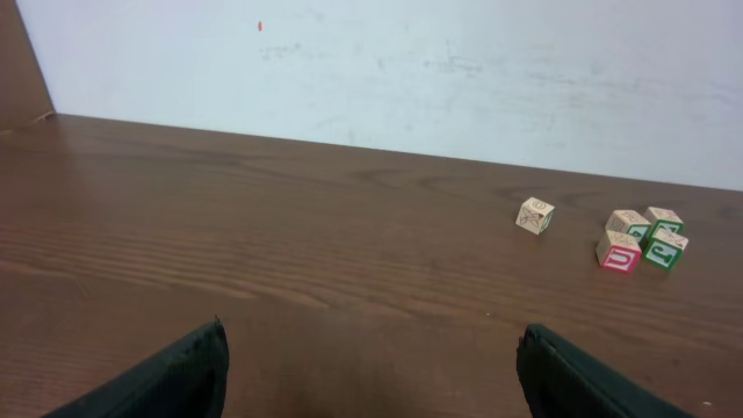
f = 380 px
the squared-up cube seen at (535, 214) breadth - 1.4 inches
